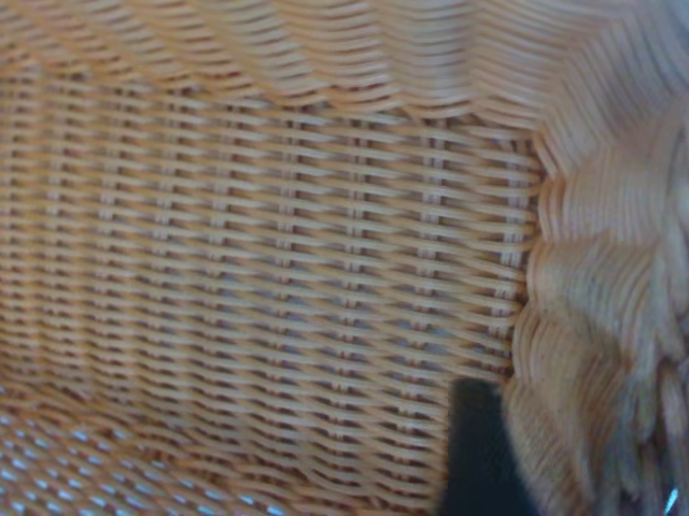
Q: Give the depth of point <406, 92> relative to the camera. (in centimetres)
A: 19.5 cm.
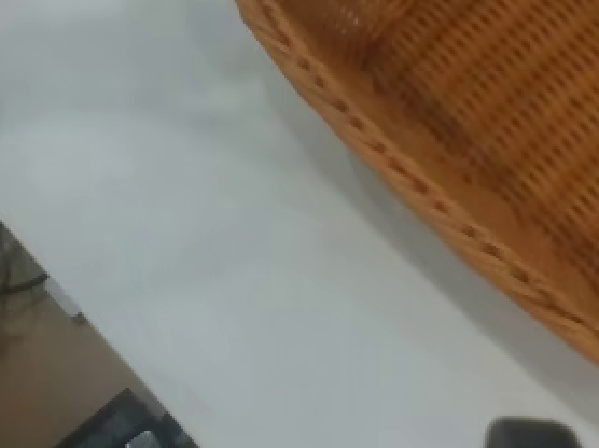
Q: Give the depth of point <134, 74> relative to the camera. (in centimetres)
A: 64.2 cm.
